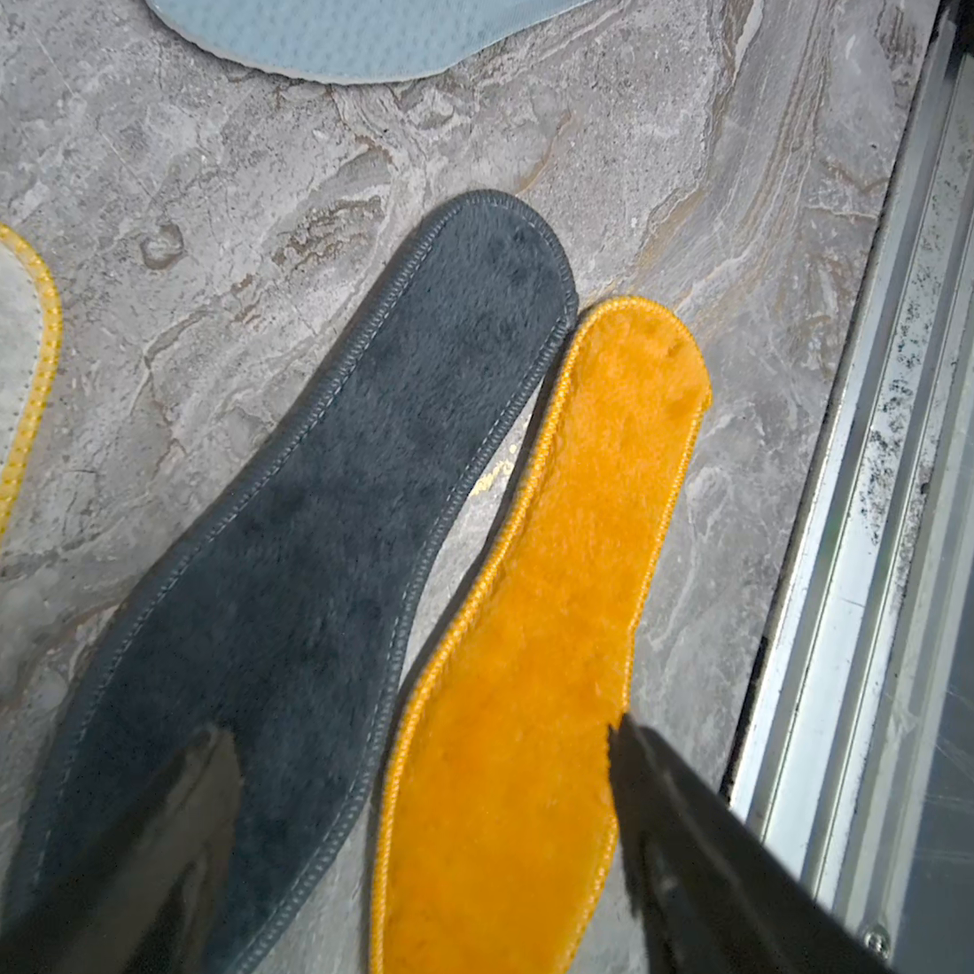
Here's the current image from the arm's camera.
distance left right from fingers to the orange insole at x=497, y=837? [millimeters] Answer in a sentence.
I need to move sideways to line up with the orange insole at x=497, y=837, and the move is 21 millimetres right.
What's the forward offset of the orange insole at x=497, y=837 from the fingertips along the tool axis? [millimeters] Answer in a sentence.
The remaining forward travel before the fingers are even with the orange insole at x=497, y=837 is 47 millimetres.
